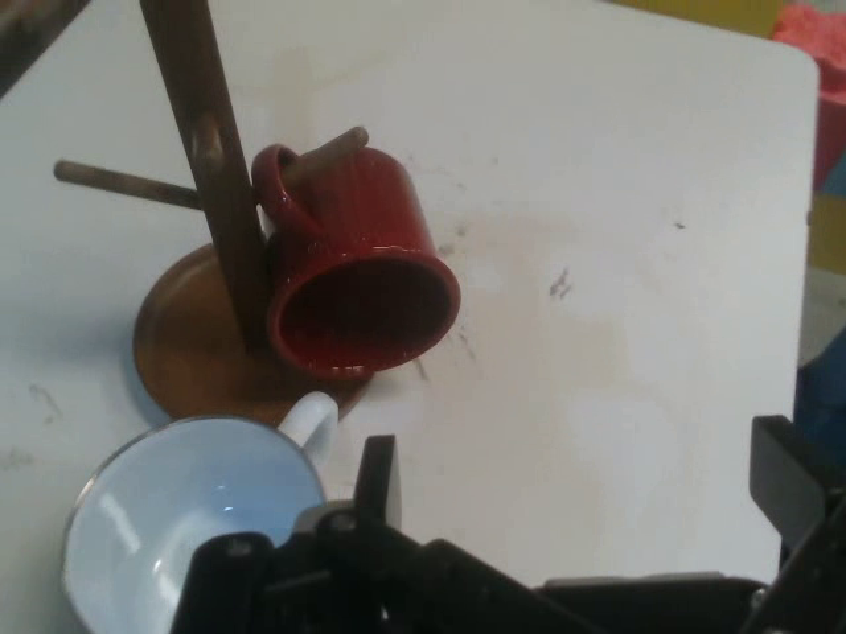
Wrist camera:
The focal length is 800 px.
What gripper opening do I need for the glossy red mug at (365,296) (cm)? Tell me briefly.
Answer:
8 cm or so.
how long is the thing, the glossy red mug at (365,296)
[cm] Tell me briefly.
Answer:
I make the glossy red mug at (365,296) about 12 cm.
what's the real distance the white mug at (194,481) to the glossy red mug at (365,296)
[cm] Tell me briefly.
Answer:
About 14 cm apart.
Tell me the distance from the camera to the glossy red mug at (365,296). [cm] Tell me briefly.
Answer:
46 cm.
